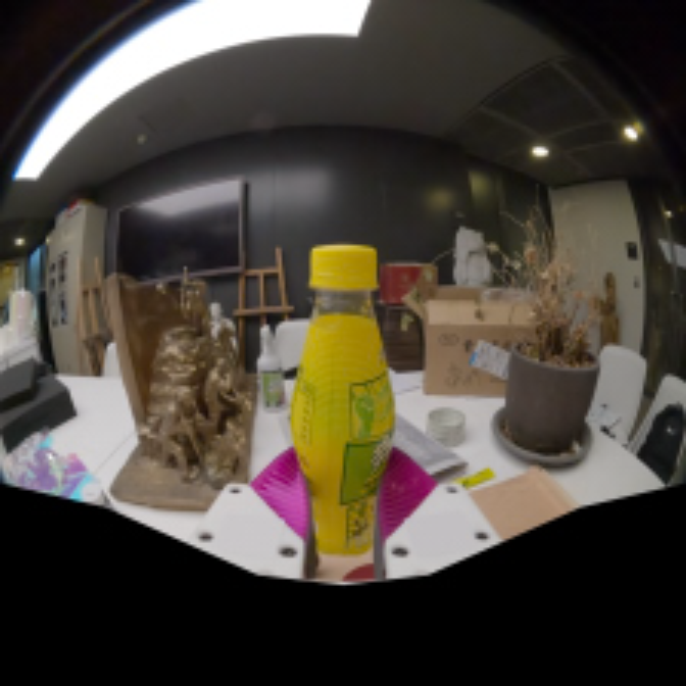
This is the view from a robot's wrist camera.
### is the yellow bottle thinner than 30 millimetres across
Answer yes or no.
no

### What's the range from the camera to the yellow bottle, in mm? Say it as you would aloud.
one hundred two millimetres

